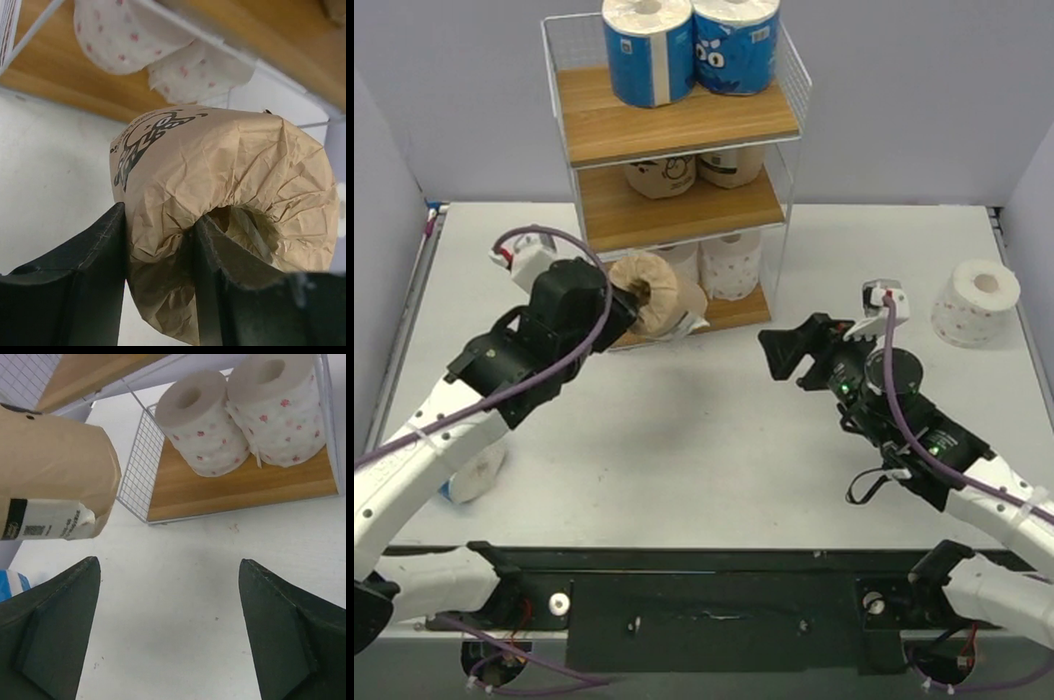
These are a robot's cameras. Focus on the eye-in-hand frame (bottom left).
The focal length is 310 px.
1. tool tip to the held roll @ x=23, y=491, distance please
12cm
